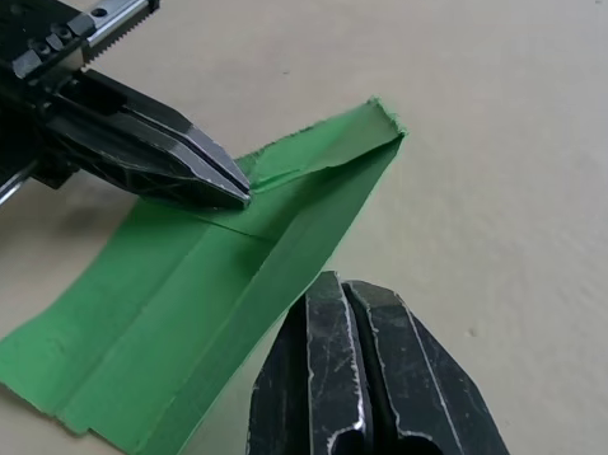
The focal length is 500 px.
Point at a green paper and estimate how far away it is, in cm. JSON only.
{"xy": [130, 356], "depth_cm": 15.8}
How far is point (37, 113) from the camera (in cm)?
15.9
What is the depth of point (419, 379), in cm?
6.5
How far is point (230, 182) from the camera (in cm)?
17.2
